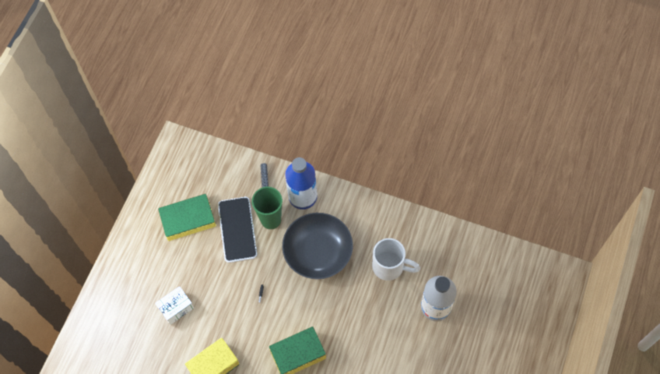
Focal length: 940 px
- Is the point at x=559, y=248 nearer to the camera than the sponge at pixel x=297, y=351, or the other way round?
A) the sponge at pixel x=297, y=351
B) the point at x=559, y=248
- A
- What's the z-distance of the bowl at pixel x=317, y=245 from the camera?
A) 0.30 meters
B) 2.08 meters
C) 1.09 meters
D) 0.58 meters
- B
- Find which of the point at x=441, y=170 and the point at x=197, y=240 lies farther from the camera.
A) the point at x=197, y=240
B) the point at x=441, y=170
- B
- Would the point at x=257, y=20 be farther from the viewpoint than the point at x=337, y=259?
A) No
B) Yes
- B
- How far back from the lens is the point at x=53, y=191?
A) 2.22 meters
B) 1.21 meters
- A
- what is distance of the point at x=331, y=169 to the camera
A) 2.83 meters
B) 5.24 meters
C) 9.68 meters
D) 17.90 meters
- A
